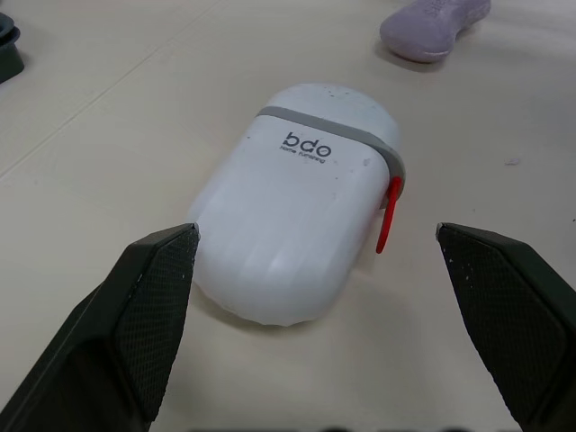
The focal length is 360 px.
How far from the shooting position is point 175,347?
3.26 inches

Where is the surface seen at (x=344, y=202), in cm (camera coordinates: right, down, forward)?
(2.0, -0.4, 12.6)

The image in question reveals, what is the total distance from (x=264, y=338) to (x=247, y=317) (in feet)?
0.059

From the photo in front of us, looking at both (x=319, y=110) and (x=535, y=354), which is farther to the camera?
(x=319, y=110)

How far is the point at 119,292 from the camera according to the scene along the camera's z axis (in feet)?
0.207

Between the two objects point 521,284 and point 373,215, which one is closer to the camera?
point 521,284

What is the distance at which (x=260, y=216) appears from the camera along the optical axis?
0.406ft

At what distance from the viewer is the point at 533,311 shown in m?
0.064

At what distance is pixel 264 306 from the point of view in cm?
11.5

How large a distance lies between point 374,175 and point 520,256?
2.75 inches

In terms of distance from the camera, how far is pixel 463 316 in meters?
0.090

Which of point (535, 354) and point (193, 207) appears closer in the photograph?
point (535, 354)

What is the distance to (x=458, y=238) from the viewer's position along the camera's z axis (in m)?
0.093

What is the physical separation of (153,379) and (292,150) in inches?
3.78

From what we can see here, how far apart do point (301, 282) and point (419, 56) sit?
8.03 inches

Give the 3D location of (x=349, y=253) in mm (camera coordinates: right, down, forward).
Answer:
(21, 13, 124)

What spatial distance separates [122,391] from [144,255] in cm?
2.5

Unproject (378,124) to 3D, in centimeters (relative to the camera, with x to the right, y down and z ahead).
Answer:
(3.7, -3.8, 14.7)

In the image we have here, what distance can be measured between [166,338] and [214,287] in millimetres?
42

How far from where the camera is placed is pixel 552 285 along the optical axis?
0.211 feet

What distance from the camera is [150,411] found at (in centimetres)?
6.8
